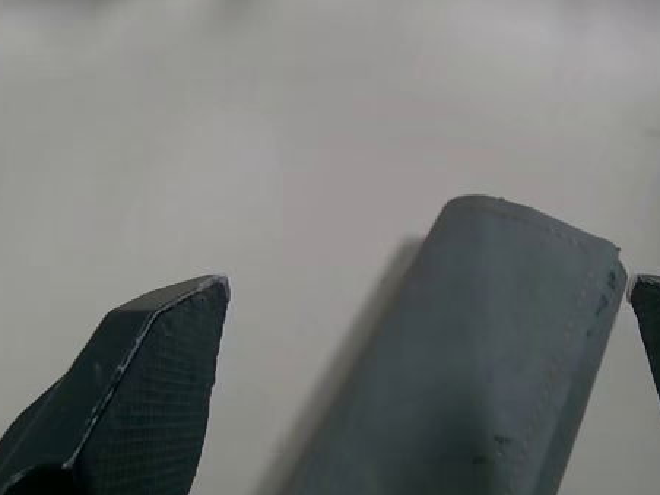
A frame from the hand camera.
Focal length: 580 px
Of the point at (456,357) and the point at (335,327), the camera is closer to the point at (456,357).
Of the point at (463,396) and the point at (565,35), the camera is closer to the point at (463,396).
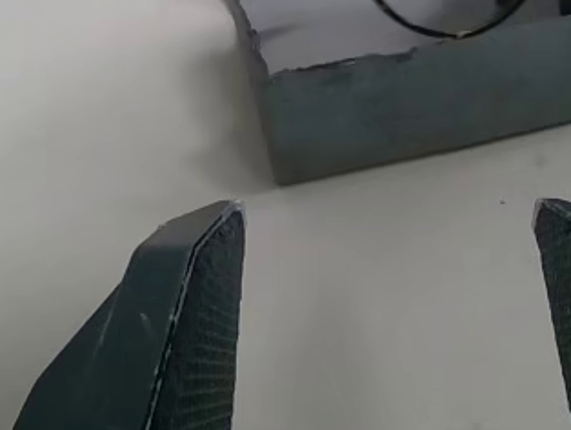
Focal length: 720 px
Of the case near (508,79) and the point at (160,299), the camera is closer to the point at (160,299).
Of the point at (170,401) and the point at (570,106), the camera is closer to the point at (170,401).
